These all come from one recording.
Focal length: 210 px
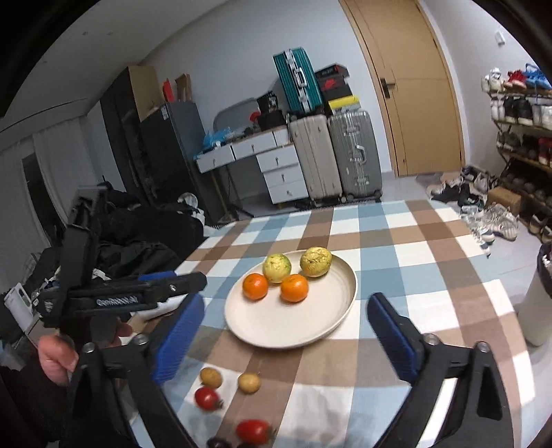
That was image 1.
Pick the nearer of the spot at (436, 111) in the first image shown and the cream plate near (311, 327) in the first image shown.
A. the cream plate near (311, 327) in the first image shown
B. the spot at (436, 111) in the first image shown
A.

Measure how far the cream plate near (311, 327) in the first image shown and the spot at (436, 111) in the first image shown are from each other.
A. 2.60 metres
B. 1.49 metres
A.

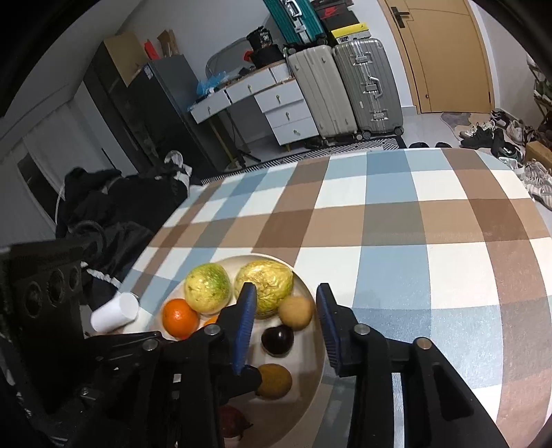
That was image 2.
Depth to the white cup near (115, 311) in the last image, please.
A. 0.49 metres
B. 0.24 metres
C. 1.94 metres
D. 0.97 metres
B.

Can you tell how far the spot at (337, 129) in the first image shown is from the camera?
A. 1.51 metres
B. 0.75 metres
A.

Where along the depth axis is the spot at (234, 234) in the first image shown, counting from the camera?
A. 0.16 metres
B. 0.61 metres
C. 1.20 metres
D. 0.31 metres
B.

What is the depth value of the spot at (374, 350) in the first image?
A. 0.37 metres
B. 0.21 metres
B.

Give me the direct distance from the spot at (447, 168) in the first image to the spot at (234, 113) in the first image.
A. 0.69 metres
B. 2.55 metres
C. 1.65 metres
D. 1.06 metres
B.

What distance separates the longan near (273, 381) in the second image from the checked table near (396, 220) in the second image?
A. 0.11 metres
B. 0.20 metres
B.

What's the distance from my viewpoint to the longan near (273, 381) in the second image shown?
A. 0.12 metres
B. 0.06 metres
A.

